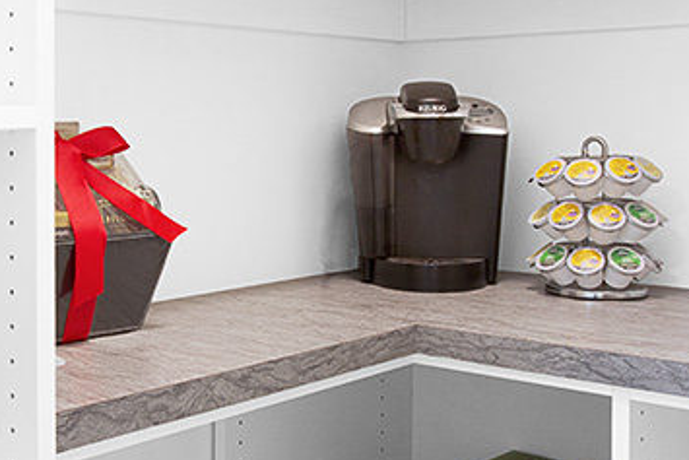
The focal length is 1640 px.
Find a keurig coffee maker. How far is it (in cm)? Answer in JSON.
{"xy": [427, 187], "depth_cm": 248.2}
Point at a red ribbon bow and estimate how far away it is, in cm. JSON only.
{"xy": [92, 220], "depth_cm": 194.8}
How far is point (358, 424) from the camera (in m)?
2.78
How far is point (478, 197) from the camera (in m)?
2.49
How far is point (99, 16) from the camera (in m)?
2.28
